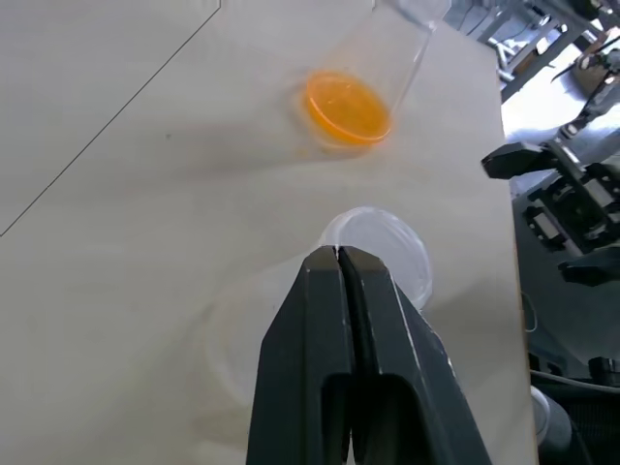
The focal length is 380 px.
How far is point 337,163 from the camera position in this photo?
34.0 centimetres

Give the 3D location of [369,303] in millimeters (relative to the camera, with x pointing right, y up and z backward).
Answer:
(11, -12, -68)

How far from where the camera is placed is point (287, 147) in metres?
0.324

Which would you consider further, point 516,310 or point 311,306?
point 516,310

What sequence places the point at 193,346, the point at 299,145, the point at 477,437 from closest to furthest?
the point at 477,437
the point at 193,346
the point at 299,145

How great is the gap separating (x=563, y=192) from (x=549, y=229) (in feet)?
0.081

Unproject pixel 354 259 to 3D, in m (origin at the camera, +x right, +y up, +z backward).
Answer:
(0.009, -0.005, -0.082)

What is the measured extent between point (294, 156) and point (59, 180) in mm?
171

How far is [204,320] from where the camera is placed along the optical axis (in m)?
0.215

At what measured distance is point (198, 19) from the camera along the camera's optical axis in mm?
361

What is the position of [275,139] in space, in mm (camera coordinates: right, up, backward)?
(-29, 80, -323)

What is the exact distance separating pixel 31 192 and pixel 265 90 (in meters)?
0.210

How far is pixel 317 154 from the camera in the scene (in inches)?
13.17

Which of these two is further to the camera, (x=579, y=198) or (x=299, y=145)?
(x=299, y=145)

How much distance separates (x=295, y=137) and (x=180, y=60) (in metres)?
0.118

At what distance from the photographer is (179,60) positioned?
0.325 meters

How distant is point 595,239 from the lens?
23.3 cm

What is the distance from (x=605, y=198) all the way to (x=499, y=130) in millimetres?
307

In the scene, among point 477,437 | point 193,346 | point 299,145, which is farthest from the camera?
point 299,145

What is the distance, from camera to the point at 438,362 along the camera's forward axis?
0.062 m

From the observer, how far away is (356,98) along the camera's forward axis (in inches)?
15.63

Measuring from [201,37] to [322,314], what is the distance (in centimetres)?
36.1

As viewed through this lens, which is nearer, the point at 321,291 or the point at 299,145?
the point at 321,291
